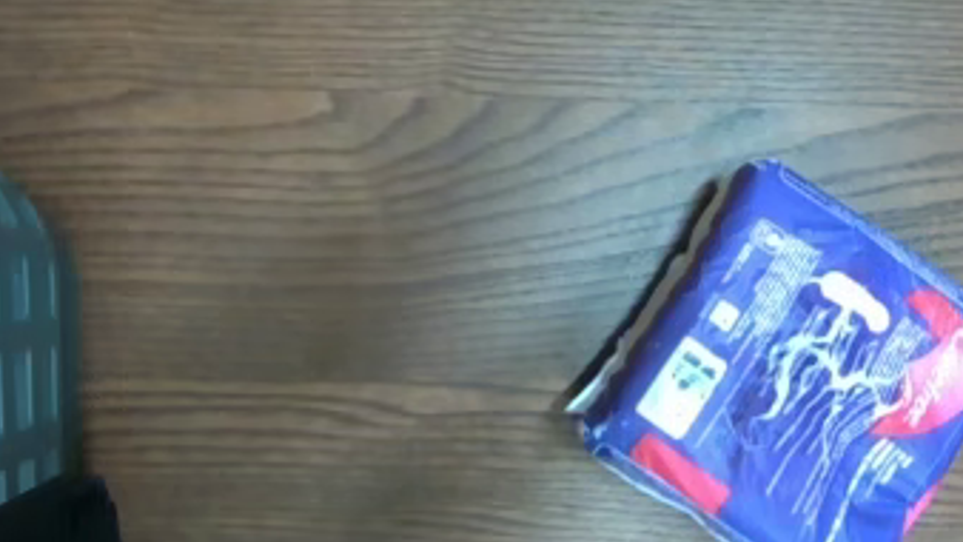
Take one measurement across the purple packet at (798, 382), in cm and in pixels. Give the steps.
Physical span ~ 12.6 cm
Endpoints: (703, 526), (893, 241)
Span in the image = sqrt((893 - 703)**2 + (526 - 241)**2) = 343 px
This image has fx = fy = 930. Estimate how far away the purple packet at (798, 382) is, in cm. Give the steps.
Distance = focal length * physical span / span in the image = 930 * 12.6 / 343 = 34.2 cm
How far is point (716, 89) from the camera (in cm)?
41.2
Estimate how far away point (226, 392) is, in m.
0.385
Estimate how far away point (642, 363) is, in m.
0.344
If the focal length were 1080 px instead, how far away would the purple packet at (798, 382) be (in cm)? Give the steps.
Distance = focal length * physical span / span in the image = 1080 * 12.6 / 343 = 39.7 cm
